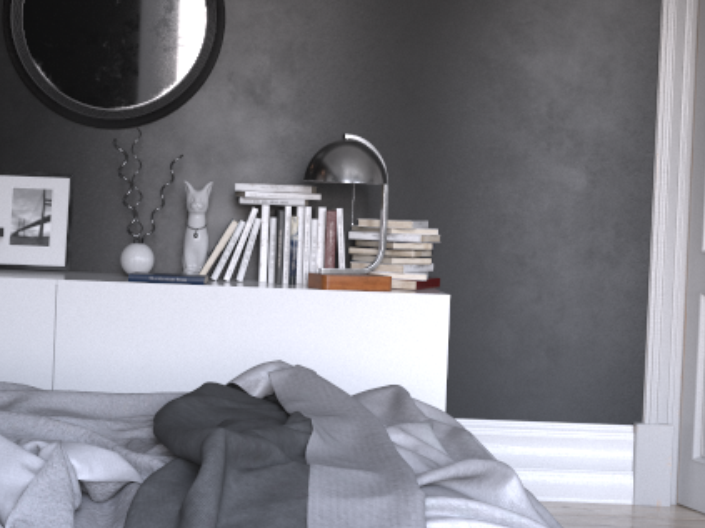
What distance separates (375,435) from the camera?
3302mm

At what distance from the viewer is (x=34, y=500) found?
246 cm

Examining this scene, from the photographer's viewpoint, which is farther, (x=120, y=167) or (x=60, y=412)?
(x=120, y=167)

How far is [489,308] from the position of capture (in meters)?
6.28

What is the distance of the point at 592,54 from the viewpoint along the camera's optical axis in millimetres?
6271

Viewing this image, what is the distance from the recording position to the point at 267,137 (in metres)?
6.15

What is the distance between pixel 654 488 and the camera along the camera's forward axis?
634cm

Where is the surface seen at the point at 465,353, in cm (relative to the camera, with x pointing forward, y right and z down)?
(628, 47, 37)

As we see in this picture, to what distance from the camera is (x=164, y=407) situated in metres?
3.36

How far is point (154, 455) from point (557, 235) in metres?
3.67

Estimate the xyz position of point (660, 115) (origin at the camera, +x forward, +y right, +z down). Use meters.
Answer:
(6.29, 1.27, -0.62)

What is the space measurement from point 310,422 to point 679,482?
3.52 metres

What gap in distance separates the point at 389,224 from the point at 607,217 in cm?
105

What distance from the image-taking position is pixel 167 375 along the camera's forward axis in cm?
550

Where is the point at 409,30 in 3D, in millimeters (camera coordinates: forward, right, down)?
(6190, 234, -974)

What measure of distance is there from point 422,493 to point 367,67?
12.3 feet

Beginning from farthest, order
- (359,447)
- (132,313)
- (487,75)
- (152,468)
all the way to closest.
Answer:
(487,75)
(132,313)
(359,447)
(152,468)

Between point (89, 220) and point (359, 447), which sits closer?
point (359, 447)

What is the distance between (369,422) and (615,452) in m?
3.13

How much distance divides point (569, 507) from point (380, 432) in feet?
10.0

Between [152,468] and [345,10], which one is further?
[345,10]

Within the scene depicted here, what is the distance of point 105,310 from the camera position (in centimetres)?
546

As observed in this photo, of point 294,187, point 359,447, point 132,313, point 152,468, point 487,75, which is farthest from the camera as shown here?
point 487,75
